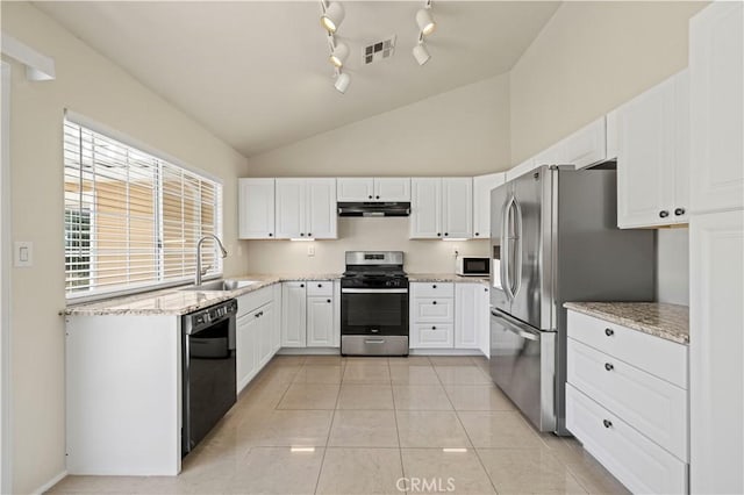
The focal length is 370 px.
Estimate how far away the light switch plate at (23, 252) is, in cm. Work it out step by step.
Endpoints: (23, 241), (23, 266)
Actual size ≈ 12.0 cm
Apparent size = 266 - 241 = 25 px
Distance from the camera = focal length · actual size / apparent size = 370 · 12.0 / 25 = 177.6 cm
